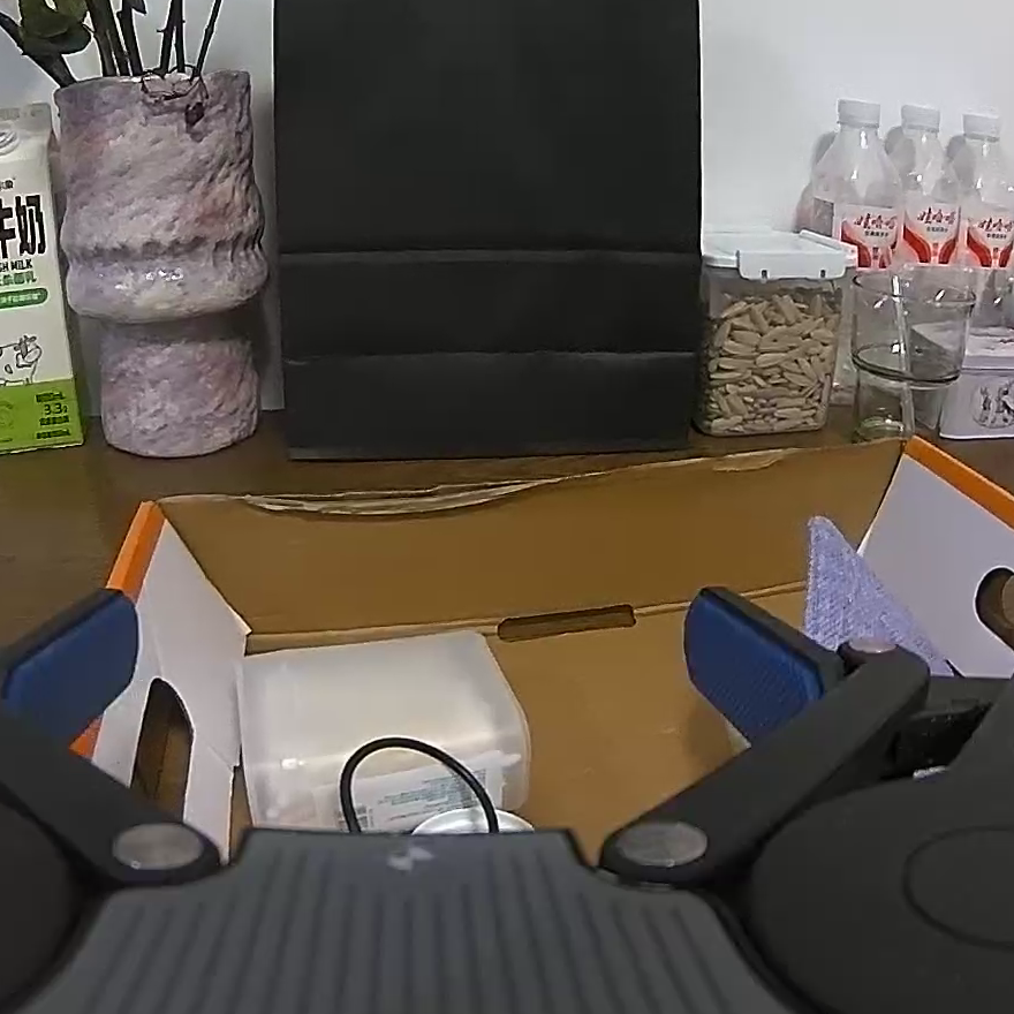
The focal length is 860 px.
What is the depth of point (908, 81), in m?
0.57
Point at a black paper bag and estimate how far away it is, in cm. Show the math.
Pixel: (486, 98)
Endpoints: (278, 191), (698, 183)
Apparent span = √((698 − 278)² + (191 − 183)²) = 420 px
Physical span ≈ 25.1 cm
Depth = focal length × physical span ÷ apparent span = 860 × 25.1 ÷ 420 = 51.4 cm
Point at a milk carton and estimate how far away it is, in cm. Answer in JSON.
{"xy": [0, 191], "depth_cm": 50.7}
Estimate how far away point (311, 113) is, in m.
0.49
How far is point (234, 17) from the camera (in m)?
0.56
